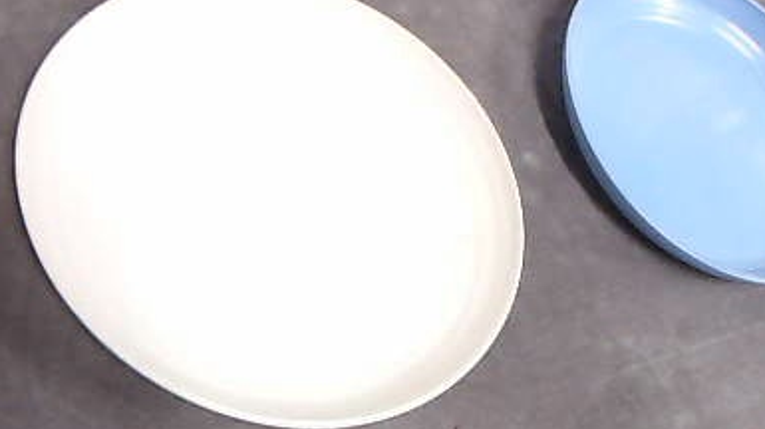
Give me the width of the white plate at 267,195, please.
around 7.9 in
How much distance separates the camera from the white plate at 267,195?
around 14.6 in
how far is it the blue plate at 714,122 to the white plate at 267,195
around 10.8 in
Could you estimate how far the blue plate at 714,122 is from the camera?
around 20.4 in
